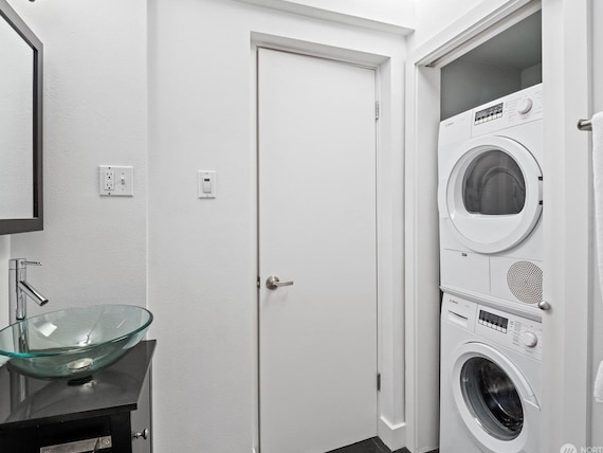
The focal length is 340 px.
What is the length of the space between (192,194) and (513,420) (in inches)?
67.1

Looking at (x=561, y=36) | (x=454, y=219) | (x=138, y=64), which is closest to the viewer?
(x=561, y=36)

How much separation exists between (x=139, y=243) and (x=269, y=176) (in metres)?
0.65

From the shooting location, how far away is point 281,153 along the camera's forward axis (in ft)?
5.57

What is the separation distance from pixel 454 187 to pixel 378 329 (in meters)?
0.87

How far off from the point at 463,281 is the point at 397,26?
130 centimetres

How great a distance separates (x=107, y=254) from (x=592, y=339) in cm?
168

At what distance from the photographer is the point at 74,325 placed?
124cm

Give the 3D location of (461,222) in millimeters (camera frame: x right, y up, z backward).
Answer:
(747, 18, -1596)

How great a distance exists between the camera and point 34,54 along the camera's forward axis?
3.81ft

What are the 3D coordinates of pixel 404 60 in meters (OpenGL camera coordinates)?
(0.55, 0.89, -1.82)

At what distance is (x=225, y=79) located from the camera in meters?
1.51

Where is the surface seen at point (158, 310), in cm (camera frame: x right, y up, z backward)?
(-60, -35, -146)

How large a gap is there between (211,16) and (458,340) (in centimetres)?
185

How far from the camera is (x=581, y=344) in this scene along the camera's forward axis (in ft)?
3.50

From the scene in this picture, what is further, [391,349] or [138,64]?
[391,349]

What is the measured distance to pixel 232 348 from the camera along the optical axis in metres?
1.56

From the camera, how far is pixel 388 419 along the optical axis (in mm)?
1886

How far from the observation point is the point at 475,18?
54.8 inches

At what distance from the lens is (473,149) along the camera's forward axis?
5.01ft

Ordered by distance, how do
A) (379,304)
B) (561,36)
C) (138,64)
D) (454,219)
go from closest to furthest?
(561,36), (138,64), (454,219), (379,304)

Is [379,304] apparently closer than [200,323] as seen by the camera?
No

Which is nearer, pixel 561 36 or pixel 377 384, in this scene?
pixel 561 36
